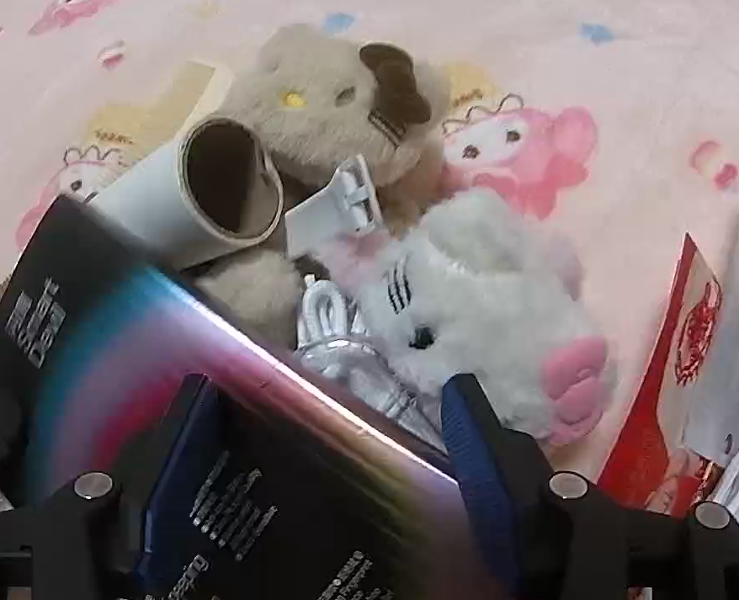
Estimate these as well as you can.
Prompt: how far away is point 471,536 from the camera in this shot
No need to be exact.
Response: Approx. 97 millimeters

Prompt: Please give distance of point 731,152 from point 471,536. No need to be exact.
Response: Approx. 201 millimeters

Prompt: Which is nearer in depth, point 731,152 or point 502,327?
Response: Point 502,327

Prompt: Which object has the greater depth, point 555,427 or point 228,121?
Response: Point 228,121

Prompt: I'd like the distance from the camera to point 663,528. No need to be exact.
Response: Approx. 72 millimeters

